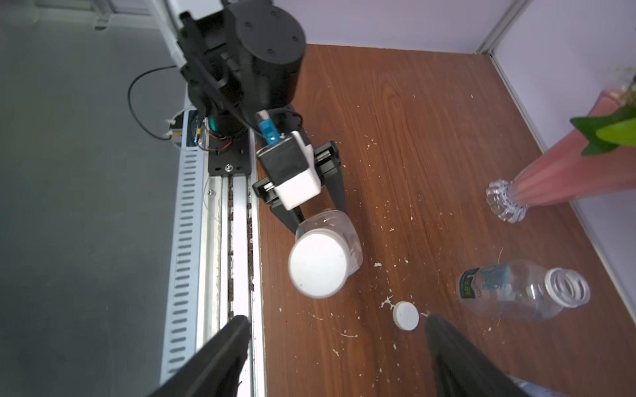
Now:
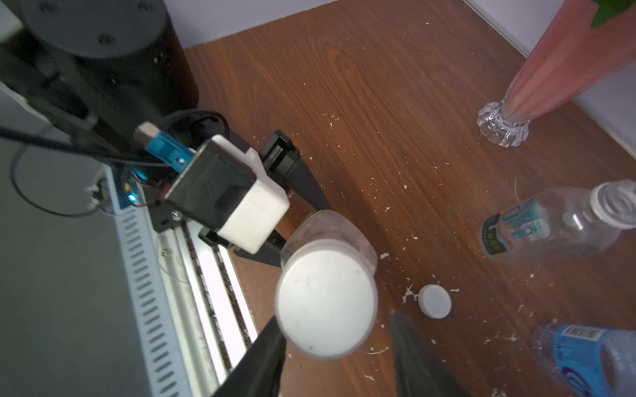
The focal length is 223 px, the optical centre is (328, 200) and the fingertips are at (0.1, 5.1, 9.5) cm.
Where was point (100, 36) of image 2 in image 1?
[269, 49]
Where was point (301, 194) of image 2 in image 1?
[329, 190]
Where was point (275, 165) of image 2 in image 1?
[321, 163]
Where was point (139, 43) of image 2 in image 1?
[285, 60]
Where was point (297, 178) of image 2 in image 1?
[331, 179]
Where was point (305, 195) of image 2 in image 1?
[332, 193]
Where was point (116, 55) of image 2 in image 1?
[272, 62]
